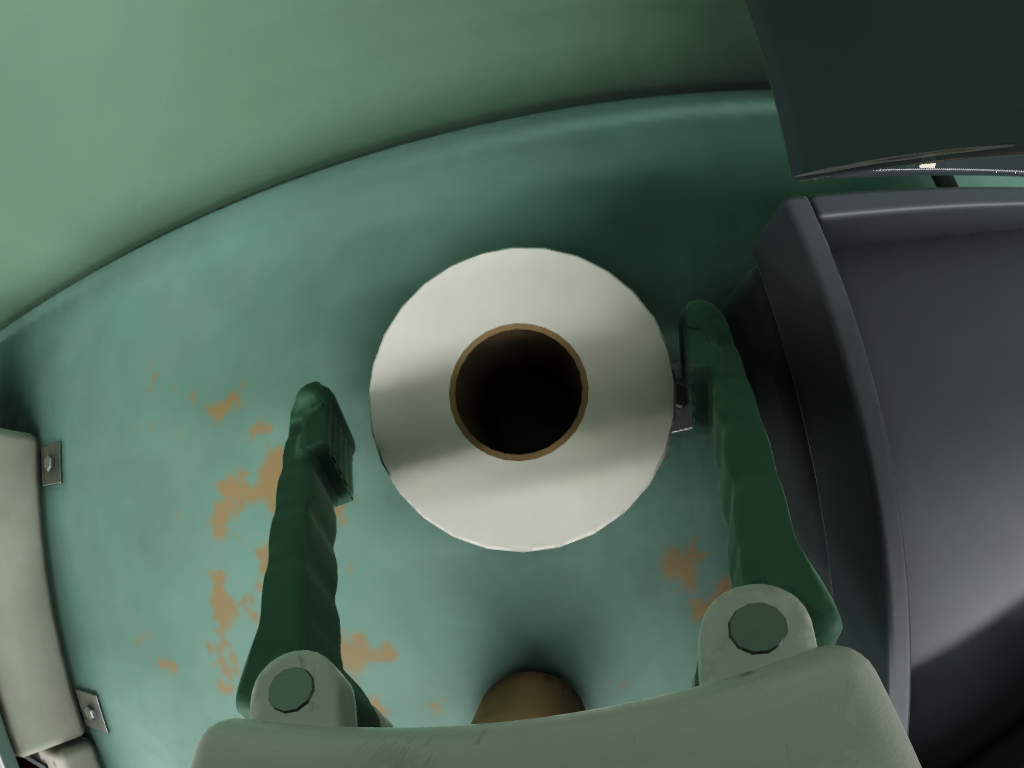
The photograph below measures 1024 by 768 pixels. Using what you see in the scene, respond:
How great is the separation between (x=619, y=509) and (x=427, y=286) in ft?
0.32

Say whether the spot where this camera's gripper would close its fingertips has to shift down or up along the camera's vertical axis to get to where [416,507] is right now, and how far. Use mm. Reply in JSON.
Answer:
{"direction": "down", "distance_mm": 41}

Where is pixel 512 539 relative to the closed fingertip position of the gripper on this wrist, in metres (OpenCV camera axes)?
(0.002, 0.049, -0.032)

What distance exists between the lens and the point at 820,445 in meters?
0.11

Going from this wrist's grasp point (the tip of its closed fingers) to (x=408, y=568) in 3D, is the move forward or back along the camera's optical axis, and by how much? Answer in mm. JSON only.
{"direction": "forward", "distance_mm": 28}

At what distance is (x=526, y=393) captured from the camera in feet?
0.70

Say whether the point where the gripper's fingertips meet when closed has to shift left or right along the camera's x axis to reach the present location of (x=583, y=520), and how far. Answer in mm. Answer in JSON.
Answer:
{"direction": "right", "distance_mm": 23}

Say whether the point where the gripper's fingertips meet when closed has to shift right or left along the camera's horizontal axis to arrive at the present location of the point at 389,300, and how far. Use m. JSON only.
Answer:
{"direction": "left", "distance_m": 0.057}

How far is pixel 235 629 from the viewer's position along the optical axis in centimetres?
20.6

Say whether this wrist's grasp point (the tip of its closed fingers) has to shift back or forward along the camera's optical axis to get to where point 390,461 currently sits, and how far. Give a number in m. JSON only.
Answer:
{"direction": "back", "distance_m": 0.023}

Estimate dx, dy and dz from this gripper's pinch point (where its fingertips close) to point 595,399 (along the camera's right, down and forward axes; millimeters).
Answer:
(27, 7, -27)

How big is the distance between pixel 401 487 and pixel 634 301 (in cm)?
9.5

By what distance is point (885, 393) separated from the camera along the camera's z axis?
0.11 metres

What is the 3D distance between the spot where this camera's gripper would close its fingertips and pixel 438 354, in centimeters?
3.0

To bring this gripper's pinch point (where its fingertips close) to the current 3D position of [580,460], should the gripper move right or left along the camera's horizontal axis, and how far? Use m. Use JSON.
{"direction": "right", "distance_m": 0.022}

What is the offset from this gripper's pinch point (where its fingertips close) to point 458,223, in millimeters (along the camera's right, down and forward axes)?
(-25, -78, 58)

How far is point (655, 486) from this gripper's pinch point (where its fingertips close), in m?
0.08

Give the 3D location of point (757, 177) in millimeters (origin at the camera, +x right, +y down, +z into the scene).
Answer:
(130, -109, 223)

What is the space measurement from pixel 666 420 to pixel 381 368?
0.306 ft

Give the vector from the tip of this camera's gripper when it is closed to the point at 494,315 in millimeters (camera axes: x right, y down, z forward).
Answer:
(-4, -20, -18)
